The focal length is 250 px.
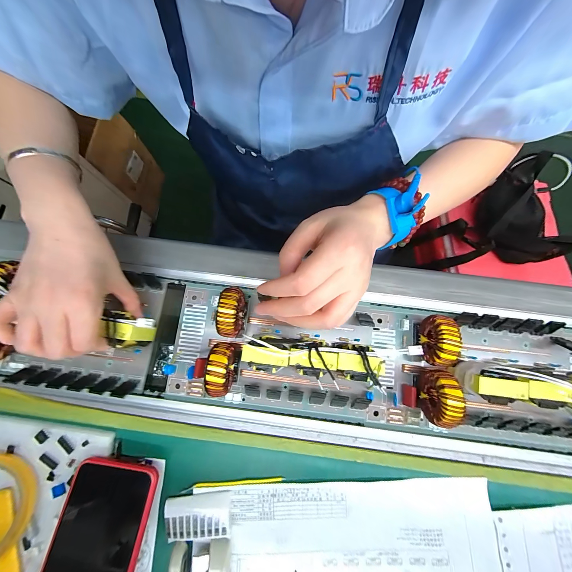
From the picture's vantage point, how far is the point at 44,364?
0.931ft

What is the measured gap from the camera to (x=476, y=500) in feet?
0.796

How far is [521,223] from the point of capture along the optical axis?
53.0 cm

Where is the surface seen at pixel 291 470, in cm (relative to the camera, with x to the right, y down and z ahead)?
(0.6, 19.2, 25.7)

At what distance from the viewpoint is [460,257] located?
0.581m

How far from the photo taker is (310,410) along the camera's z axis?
10.92 inches

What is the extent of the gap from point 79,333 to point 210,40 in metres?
0.248

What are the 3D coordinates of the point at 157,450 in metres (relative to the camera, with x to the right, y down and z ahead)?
(-0.136, 0.174, 0.262)

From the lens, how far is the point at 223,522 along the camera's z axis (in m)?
0.233

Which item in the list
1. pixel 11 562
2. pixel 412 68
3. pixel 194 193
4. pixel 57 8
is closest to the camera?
pixel 412 68

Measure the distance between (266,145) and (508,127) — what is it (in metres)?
0.225

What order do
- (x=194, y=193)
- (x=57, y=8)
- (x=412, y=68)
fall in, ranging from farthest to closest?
(x=194, y=193) > (x=57, y=8) > (x=412, y=68)

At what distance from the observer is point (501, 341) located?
0.941 feet

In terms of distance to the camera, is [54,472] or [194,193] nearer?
[54,472]

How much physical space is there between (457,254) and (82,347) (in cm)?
70.5

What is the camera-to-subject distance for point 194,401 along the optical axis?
0.277m

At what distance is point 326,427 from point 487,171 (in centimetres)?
32.4

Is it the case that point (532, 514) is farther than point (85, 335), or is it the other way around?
point (532, 514)

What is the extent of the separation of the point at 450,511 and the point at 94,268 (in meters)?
0.403

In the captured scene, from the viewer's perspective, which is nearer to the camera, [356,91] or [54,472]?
[356,91]

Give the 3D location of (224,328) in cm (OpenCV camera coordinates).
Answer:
(-6.4, 4.4, 25.7)

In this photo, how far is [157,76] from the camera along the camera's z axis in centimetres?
23.1

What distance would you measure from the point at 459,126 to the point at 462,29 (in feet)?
0.347
